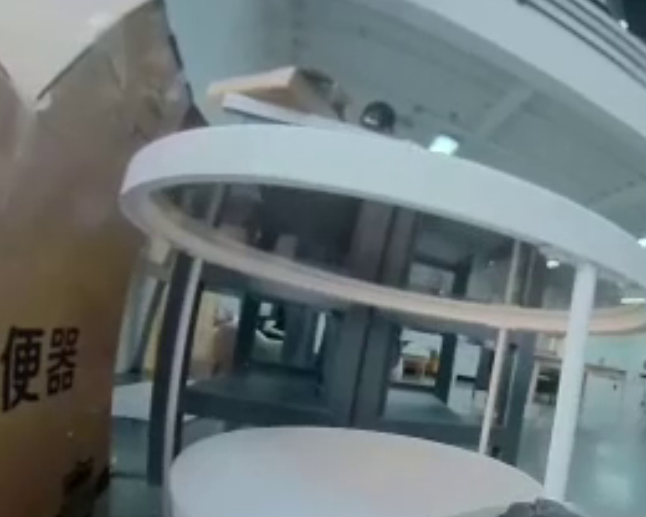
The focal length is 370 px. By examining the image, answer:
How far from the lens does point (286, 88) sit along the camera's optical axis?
77.0cm

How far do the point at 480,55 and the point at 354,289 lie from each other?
2430 mm

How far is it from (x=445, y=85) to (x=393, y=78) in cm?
47.8

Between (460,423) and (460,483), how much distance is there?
1.239 ft

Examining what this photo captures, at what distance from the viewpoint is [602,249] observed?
15.6 centimetres

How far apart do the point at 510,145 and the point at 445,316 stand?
3.470 metres

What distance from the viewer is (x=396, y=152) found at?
0.171 meters

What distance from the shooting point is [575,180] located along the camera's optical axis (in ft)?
11.589

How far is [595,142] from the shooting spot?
9.332 feet

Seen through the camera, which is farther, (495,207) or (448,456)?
(448,456)

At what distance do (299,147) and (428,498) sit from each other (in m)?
0.373

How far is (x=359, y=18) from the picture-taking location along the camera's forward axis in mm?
2851

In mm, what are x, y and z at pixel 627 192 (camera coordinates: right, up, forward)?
(3187, 889, 3206)

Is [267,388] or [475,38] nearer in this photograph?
[267,388]

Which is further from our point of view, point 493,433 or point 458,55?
point 458,55

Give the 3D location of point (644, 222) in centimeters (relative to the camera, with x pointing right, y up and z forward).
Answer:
(386.1, 63.1, 352.9)

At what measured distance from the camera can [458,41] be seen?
7.752 ft

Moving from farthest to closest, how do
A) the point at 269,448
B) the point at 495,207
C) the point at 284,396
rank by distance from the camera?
the point at 284,396 → the point at 269,448 → the point at 495,207

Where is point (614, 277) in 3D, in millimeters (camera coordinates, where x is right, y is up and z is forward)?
(155, -6, 162)

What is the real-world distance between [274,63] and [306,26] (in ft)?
1.500

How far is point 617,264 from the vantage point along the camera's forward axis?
157 millimetres

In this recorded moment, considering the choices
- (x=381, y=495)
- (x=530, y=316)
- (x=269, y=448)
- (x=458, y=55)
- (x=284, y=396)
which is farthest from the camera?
(x=458, y=55)

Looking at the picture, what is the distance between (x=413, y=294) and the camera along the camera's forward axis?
72.7 cm
